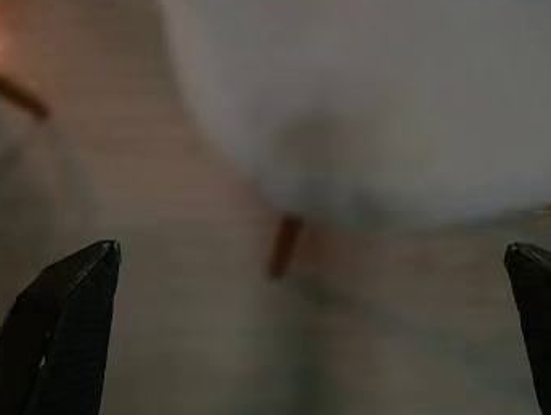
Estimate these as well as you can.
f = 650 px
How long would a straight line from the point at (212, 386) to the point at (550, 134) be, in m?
0.574
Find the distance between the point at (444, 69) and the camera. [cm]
44.0
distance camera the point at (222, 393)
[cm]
85.4
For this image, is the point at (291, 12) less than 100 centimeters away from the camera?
yep
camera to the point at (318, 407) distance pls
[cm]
85.0
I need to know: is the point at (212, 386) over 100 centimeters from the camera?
nope
